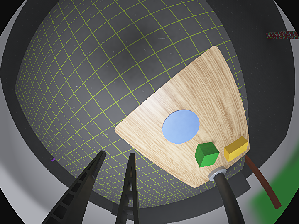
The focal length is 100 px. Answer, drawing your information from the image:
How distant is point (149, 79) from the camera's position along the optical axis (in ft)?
0.691

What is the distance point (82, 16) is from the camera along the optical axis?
142mm

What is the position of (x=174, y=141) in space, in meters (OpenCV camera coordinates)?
(0.066, 0.080, 0.264)

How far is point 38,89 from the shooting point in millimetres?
208

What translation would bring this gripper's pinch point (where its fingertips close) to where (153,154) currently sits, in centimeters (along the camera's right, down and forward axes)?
(4.2, 8.6, 19.6)

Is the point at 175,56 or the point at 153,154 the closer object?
the point at 175,56

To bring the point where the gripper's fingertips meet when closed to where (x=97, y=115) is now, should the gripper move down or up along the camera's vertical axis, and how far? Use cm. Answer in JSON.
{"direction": "up", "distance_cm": 3.2}

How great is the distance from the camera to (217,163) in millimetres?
318

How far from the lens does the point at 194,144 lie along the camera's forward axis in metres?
0.275

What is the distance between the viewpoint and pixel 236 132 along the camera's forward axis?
0.864 ft

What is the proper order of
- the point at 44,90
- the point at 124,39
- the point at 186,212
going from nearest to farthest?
the point at 124,39
the point at 44,90
the point at 186,212

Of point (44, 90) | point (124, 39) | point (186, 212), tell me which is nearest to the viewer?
point (124, 39)

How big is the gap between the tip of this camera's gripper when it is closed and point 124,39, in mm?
212

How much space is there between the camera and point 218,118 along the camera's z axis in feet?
0.796

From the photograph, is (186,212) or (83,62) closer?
(83,62)

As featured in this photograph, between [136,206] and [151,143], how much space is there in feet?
0.764

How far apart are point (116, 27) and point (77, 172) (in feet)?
1.906

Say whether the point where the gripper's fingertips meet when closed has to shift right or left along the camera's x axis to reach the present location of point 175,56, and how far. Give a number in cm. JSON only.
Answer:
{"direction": "right", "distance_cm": 8.4}

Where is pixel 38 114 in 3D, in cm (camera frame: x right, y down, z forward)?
(-44.3, 0.9, 24.4)

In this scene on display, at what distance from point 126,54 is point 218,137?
34.0cm

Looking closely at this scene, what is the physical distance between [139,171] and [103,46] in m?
0.385

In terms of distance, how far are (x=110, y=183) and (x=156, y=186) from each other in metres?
0.206

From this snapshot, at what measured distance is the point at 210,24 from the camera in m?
0.154

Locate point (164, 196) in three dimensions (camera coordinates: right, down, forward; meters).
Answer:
(0.080, 0.446, 0.419)

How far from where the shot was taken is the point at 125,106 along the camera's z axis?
23.4cm

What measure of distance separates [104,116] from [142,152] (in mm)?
145

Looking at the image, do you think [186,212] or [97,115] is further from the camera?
[186,212]
